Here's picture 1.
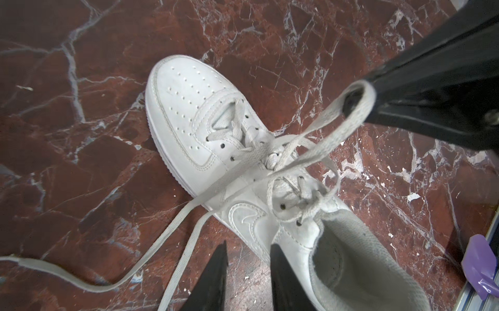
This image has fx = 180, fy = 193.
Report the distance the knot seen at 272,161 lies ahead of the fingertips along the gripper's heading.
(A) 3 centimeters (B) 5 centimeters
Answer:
B
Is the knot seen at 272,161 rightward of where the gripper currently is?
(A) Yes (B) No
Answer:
A
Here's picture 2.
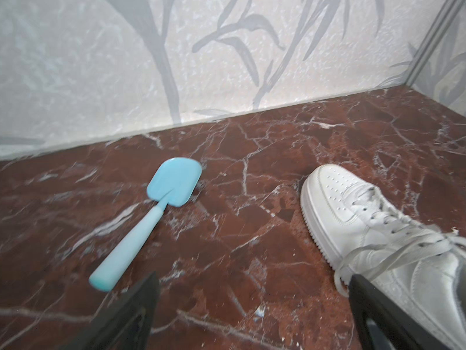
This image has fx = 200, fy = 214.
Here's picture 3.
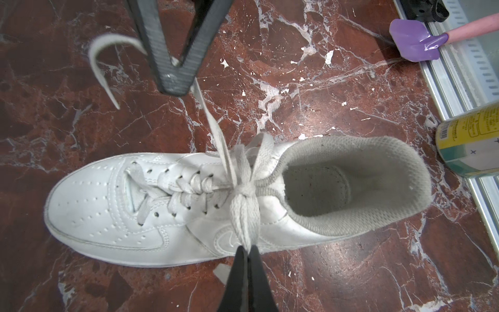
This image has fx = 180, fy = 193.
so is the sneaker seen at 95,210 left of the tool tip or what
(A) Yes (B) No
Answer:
A
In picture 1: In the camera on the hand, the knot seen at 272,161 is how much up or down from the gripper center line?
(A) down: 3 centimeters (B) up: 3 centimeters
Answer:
B
